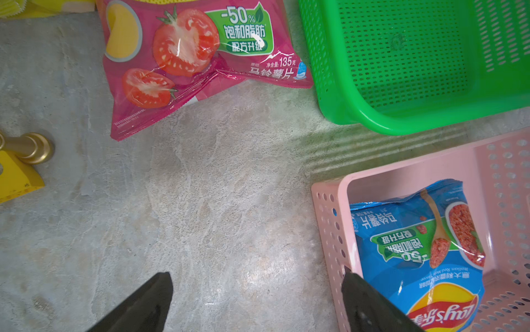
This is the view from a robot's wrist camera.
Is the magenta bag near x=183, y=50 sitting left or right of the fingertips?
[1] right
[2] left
[2]
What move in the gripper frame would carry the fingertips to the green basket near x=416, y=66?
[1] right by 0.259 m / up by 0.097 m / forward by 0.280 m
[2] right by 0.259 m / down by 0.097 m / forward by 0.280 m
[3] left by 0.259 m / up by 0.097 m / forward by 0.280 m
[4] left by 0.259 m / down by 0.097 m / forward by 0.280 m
[1]
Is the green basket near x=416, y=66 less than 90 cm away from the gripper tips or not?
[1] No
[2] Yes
[2]
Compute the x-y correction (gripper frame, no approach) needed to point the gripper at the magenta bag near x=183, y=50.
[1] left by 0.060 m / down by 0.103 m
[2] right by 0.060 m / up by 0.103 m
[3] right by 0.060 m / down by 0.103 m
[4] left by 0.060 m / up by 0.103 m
[4]
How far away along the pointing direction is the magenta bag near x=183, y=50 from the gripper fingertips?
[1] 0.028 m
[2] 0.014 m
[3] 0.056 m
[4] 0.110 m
[4]
